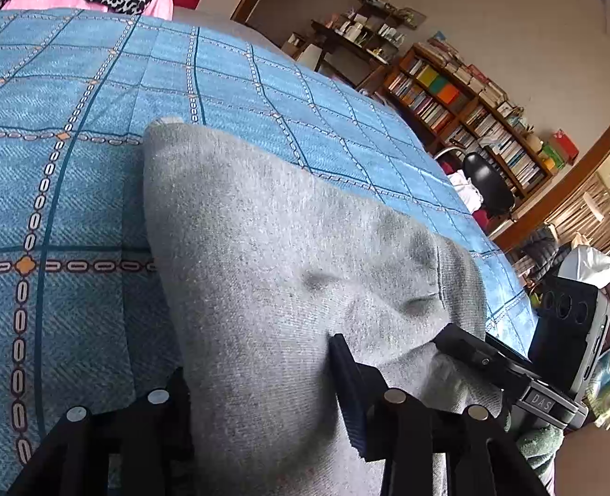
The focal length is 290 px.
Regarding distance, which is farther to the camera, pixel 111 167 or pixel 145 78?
pixel 145 78

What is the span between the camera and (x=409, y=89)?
2.220 m

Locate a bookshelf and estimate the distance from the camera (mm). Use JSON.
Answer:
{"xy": [468, 99], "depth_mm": 1854}

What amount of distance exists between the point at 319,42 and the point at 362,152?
131.99 inches

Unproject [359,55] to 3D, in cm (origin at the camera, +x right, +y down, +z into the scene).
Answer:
(58.8, -191.1, 236.2)

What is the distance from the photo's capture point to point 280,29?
341.5 cm

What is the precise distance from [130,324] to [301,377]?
92 mm

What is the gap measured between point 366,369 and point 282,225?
0.079m

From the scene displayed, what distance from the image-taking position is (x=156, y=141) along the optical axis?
0.143 m

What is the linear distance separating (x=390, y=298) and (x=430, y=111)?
2.529m

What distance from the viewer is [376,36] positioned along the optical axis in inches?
95.11

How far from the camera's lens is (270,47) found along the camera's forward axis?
1.701 m

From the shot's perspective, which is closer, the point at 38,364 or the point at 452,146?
the point at 38,364

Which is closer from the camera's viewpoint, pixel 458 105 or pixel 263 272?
pixel 263 272

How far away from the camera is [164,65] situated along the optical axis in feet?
1.086

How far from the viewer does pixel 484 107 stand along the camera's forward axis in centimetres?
175.2

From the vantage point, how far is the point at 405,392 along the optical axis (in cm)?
7.6

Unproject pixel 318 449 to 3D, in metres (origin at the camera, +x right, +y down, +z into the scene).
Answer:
(0.006, 0.064, 0.076)
